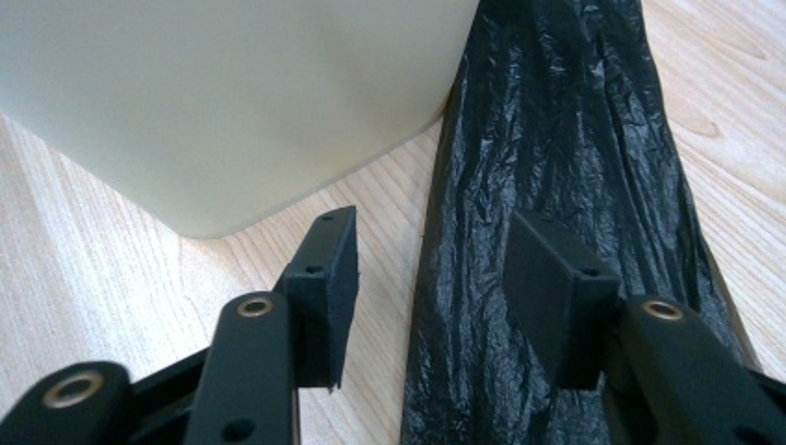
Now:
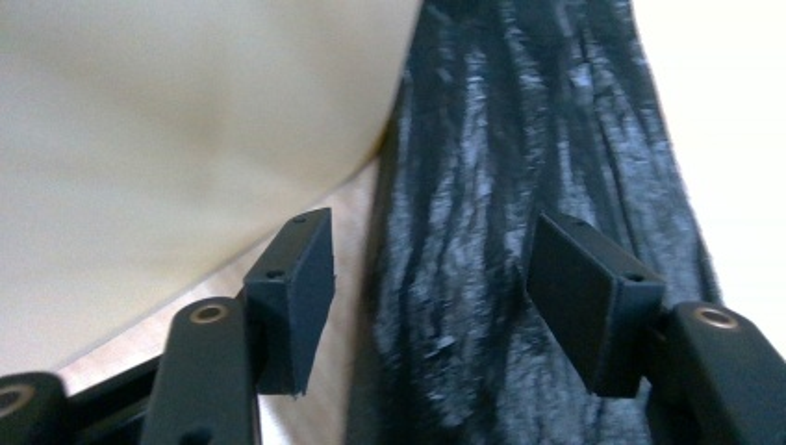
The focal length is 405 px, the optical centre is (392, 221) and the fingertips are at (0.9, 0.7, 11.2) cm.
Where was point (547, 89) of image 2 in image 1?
[570, 76]
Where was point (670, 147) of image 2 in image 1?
[663, 116]
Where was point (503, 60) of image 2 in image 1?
[536, 54]
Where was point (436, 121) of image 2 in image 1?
[485, 89]
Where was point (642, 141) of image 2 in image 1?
[642, 113]
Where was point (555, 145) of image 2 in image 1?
[573, 113]
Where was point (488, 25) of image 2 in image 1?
[526, 31]
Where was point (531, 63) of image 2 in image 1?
[557, 58]
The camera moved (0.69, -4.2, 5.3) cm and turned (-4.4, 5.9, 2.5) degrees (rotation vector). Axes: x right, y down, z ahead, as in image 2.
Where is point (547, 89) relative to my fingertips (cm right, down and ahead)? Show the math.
Match in image 1: (570, 76)
Lens distortion: small
Corrected for the turn = (570, 76) rotated by (4.4, -5.9, -2.5) degrees = (520, 39)
Parallax in y = 39 − 89 = -50 px
Pixels from centre = 39 − 221 = -182 px
Depth = (focal length × move down − pixels from centre × move ahead) / parallax = (405 × (-4.2) − (-182) × 5.3) / (-50) = (-1701 − (-964.6)) / (-50) = -736.4 / (-50) = 14.7 cm
Right of the camera = (x − centre x) × depth / focal length = (547 − 392) × 14.7 / 405 = 5.6 cm
Down from the camera = (y − centre y) × depth / focal length = (89 − 221) × 14.7 / 405 = -4.8 cm
Offset = (right, down, depth) − fingertips = (5.6, -4.8, 14.7) − (0.9, 0.7, 11.2) = (4.7, -5.5, 3.5) cm
Would the fingertips close on that exact spot? no
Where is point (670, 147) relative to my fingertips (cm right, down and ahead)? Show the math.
Match in image 1: (663, 116)
Lens distortion: small
Corrected for the turn = (663, 116) rotated by (4.4, -5.9, -2.5) degrees = (607, 79)
Parallax in y = 79 − 147 = -68 px
Pixels from centre = 79 − 221 = -142 px
Depth = (focal length × move down − pixels from centre × move ahead) / parallax = (405 × (-4.2) − (-142) × 5.3) / (-68) = (-1701 − (-752.6)) / (-68) = -948.4 / (-68) = 13.9 cm
Right of the camera ≈ 9.7 cm
Down from the camera ≈ -2.6 cm
Offset = (right, down, depth) − fingertips = (9.7, -2.6, 13.9) − (0.9, 0.7, 11.2) = (8.8, -3.3, 2.7) cm
Would the fingertips close on that exact spot? no
